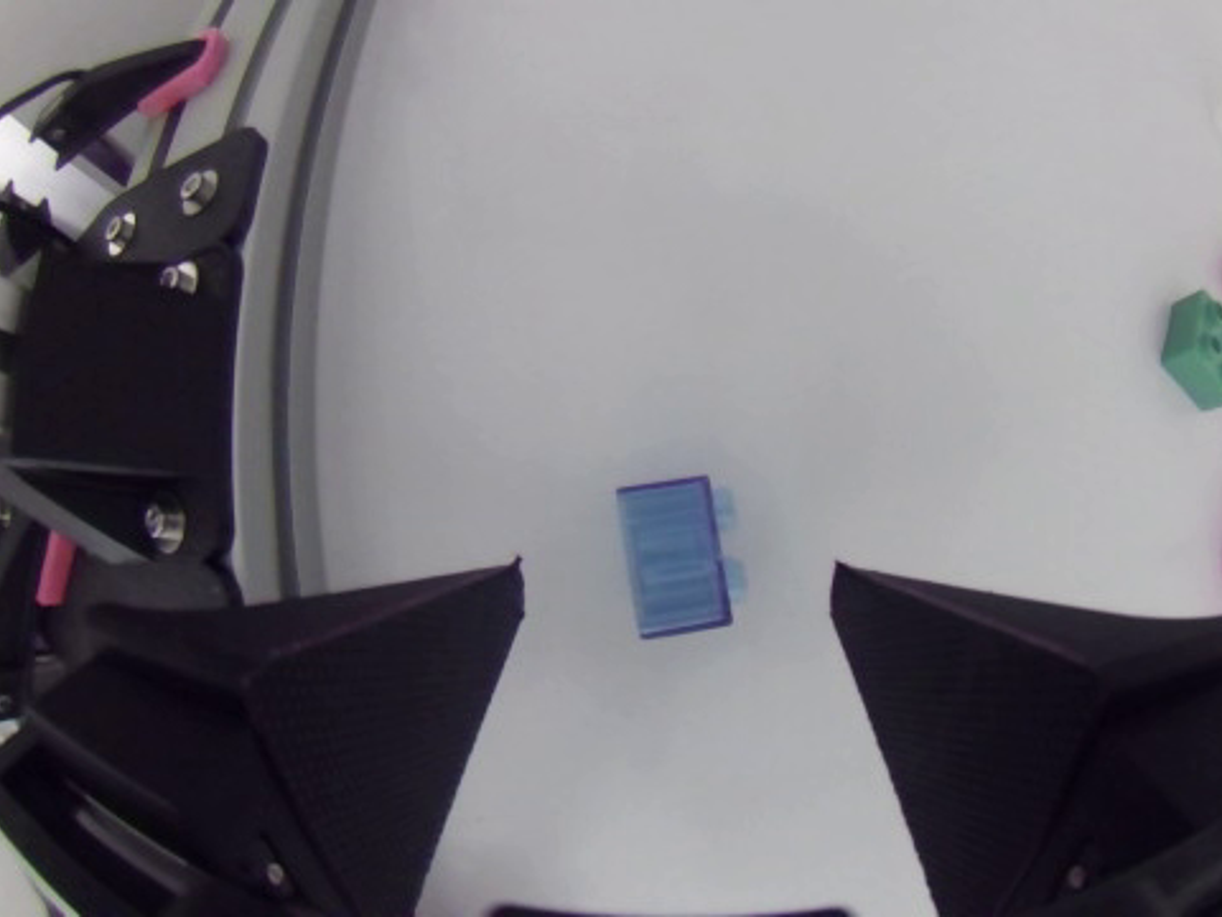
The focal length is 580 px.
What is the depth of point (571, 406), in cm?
15.0
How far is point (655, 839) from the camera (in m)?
0.131
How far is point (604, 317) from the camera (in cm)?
15.4
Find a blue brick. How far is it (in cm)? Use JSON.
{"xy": [675, 554], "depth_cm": 11.5}
